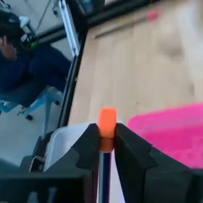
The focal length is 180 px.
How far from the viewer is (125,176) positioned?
8.6 cm

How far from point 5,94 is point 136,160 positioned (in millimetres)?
1249

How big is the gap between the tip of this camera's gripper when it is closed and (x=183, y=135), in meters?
0.187

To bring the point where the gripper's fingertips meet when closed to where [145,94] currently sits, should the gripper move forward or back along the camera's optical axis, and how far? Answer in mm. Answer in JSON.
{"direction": "forward", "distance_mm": 221}

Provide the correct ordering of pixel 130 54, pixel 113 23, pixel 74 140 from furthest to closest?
pixel 113 23 > pixel 130 54 > pixel 74 140

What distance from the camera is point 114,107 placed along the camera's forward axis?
34.3cm

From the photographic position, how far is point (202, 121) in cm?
25.8

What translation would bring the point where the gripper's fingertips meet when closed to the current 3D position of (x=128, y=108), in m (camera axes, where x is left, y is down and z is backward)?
(-0.044, -0.006, -0.218)

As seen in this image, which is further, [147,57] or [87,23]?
[87,23]

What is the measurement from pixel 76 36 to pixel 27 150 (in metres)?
1.297

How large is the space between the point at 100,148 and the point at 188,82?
25.9cm

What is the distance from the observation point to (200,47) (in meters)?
0.336

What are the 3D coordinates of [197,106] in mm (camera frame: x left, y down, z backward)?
(-140, 7, -274)

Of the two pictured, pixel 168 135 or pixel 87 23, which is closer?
pixel 168 135

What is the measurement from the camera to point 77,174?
35 mm

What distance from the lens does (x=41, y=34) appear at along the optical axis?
0.617 m

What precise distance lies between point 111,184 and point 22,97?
3.441 feet

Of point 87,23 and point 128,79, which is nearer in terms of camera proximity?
point 128,79

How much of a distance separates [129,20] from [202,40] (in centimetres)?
20.3

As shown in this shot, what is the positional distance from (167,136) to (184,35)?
0.218 m

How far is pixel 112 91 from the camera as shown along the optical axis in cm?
36.8

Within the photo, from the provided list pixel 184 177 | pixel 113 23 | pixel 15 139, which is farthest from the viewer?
pixel 15 139

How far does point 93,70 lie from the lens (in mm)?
433

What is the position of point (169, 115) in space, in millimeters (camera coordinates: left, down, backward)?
(-103, 22, -283)

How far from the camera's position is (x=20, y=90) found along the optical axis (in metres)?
1.145

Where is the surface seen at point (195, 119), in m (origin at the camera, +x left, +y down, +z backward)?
(-0.132, 0.025, -0.265)

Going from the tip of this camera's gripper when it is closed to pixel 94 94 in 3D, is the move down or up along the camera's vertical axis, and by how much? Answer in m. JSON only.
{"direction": "up", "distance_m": 0.035}
